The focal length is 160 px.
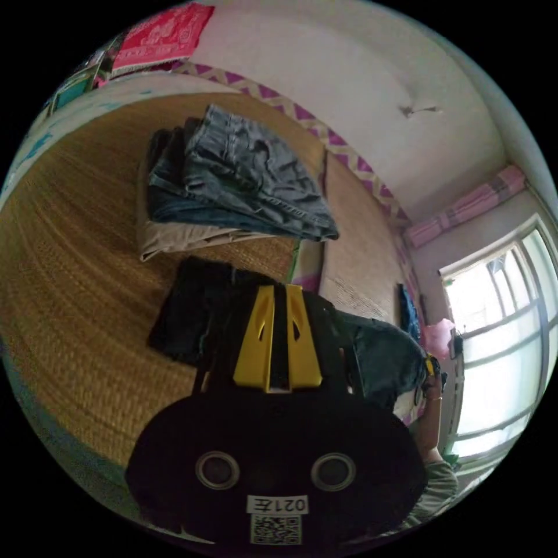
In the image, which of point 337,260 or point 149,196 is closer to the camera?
point 149,196

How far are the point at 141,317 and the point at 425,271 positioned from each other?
216.2 cm

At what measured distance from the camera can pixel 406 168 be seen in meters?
1.181

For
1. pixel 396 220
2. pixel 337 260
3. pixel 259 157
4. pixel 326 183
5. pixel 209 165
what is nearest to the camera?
pixel 209 165

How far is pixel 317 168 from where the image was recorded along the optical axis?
77.1 cm

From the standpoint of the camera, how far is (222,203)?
23.0cm

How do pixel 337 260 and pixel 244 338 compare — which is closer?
pixel 244 338

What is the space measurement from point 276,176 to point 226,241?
0.163m

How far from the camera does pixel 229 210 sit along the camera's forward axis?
25.5 centimetres

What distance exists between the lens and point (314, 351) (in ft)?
0.239

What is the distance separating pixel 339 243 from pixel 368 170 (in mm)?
1497

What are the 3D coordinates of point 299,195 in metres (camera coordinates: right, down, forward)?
(0.032, -0.169, 0.290)

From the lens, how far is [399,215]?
64.69 inches

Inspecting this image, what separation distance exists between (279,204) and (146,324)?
0.278 meters

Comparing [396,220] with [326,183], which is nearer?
[326,183]

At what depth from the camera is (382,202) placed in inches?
62.58

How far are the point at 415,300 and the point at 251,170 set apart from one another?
5.085 ft

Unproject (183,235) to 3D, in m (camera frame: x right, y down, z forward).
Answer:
(-0.149, -0.071, 0.215)

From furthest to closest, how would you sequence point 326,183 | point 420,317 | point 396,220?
point 396,220
point 420,317
point 326,183

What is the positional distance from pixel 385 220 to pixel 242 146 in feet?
5.415

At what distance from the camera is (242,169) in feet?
0.627

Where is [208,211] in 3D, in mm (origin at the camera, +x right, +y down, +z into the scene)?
(-118, -114, 234)

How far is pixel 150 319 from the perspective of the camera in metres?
0.182
